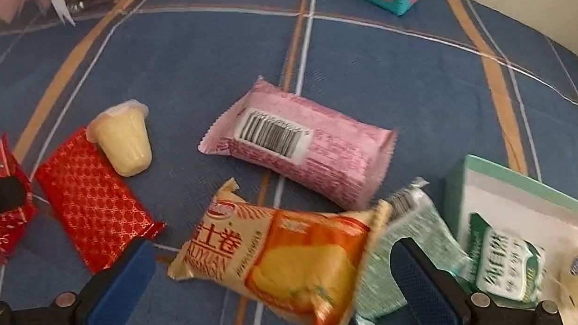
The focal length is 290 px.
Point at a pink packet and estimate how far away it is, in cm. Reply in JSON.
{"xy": [299, 139], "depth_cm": 15.4}
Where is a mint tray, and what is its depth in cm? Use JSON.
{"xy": [481, 171], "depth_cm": 15.6}
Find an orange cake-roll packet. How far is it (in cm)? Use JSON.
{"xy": [285, 260], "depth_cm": 10.3}
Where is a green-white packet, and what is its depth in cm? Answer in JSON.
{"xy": [504, 260], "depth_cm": 12.0}
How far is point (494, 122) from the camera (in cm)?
19.9
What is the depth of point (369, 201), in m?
0.16
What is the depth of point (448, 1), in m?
0.30
